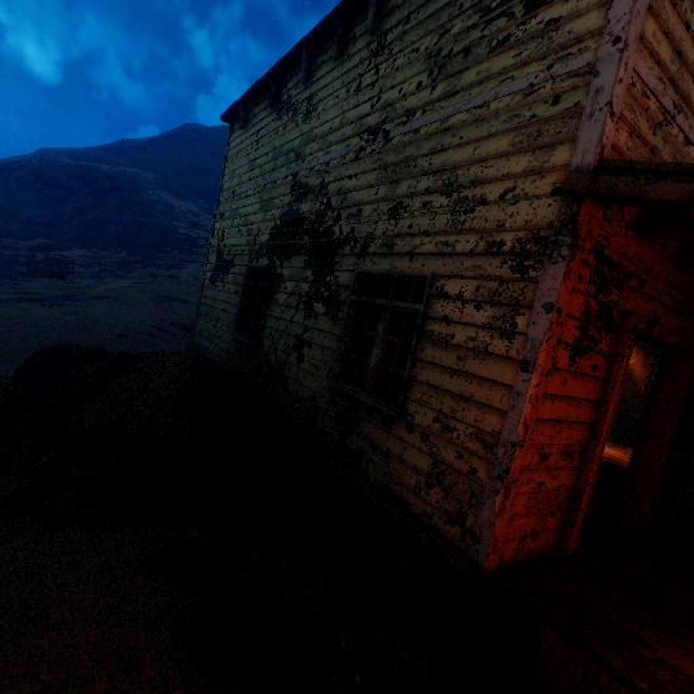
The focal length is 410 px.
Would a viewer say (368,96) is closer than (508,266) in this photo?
No

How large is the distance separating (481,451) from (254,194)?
7.54 metres

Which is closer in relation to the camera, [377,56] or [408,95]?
[408,95]

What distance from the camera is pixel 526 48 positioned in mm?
3679

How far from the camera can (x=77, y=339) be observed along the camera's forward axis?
13.2 m

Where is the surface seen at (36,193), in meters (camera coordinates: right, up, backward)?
(-23.25, 11.44, -32.10)

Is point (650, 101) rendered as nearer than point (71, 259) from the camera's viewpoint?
Yes

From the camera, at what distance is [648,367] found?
36.2ft

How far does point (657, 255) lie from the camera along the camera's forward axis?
3.86m

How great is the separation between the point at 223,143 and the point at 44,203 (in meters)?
23.6

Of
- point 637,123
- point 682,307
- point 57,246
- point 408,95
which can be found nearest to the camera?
point 637,123

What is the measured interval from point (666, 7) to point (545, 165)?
1.42 meters

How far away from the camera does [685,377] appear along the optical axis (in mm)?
4608

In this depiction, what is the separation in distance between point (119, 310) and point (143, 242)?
1362cm

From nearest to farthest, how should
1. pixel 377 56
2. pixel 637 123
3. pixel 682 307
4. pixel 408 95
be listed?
pixel 637 123 → pixel 682 307 → pixel 408 95 → pixel 377 56

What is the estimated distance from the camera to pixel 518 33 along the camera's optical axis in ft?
12.4

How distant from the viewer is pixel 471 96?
13.5 ft

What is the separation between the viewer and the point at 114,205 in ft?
105

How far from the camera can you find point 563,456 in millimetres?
3632

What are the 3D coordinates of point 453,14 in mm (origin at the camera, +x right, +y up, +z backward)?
(1140, 3506, -4512)

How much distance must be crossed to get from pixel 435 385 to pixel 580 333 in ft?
4.28

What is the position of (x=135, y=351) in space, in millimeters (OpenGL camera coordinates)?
(-7044, -187, -13977)

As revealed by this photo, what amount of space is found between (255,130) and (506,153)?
737cm
